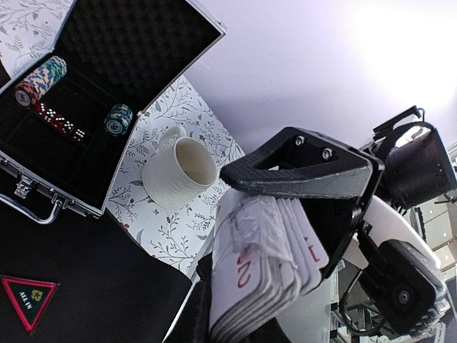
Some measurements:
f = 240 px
Width-wise, the white cup at 181,171 comes in at 12.0 centimetres.
Measured from the camera, the white cup at 181,171 is 33.6 centimetres away.
The case at 124,49 is at a depth of 31.7 centimetres.
